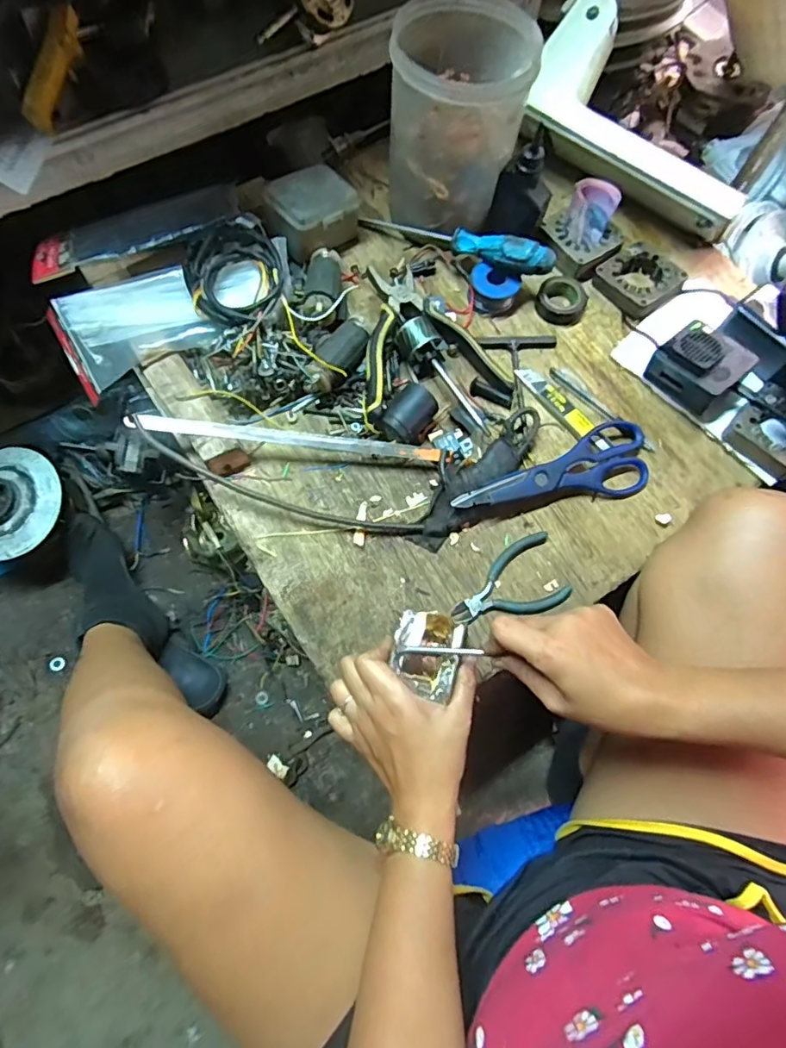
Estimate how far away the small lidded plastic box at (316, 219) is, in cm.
60.5
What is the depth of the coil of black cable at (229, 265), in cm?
54.2
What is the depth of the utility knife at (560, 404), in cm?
56.5
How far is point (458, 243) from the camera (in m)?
0.59
